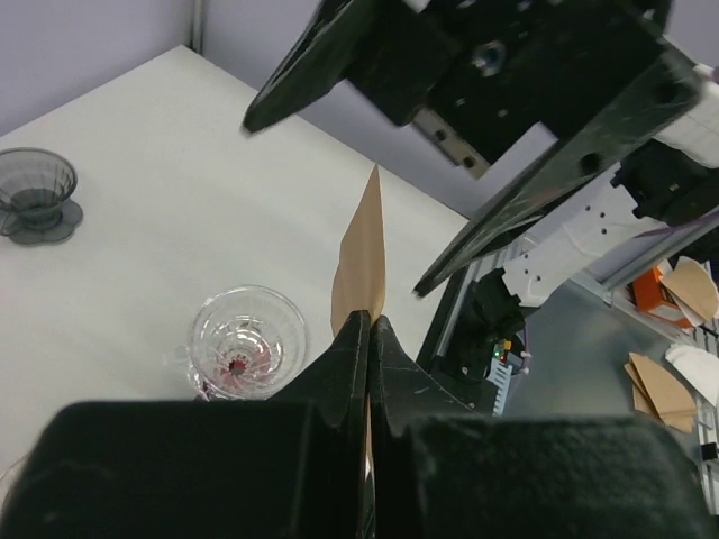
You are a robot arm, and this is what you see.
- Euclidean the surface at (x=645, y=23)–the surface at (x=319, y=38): 120 millimetres
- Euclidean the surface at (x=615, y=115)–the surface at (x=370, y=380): 140 millimetres
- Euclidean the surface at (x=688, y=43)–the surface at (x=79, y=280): 889 millimetres
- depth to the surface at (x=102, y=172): 669 millimetres
